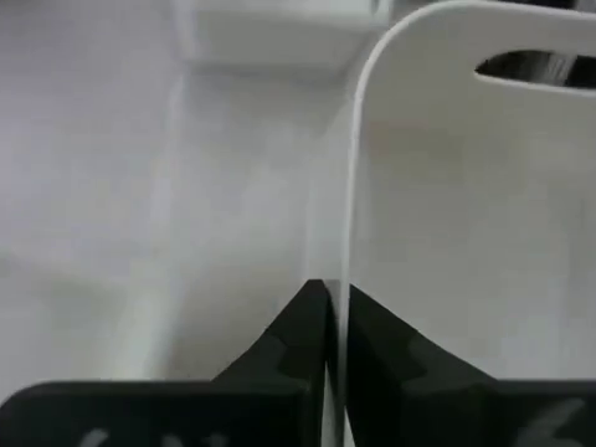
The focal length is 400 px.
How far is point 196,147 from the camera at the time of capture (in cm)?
37.2

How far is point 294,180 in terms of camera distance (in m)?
0.38

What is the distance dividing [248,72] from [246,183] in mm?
119

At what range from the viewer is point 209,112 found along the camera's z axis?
1.259 feet

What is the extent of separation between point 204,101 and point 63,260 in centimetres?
18.9

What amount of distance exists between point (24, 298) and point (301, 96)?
30.4 cm

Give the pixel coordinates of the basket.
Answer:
(488, 224)

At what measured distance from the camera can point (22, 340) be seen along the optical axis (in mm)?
304

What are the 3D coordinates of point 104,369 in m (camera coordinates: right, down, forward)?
(-0.149, 0.113, 0.305)

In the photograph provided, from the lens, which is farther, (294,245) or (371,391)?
(294,245)

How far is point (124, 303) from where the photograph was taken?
324 mm

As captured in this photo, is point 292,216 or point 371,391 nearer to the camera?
point 371,391

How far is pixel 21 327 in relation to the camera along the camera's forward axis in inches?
12.05

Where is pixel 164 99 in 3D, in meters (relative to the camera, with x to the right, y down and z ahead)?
(-0.126, -0.117, 0.379)

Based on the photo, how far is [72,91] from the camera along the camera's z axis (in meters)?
0.37

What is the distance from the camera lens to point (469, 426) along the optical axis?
0.127 ft

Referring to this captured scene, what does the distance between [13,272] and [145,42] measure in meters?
0.24

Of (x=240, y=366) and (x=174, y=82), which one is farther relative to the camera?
(x=174, y=82)
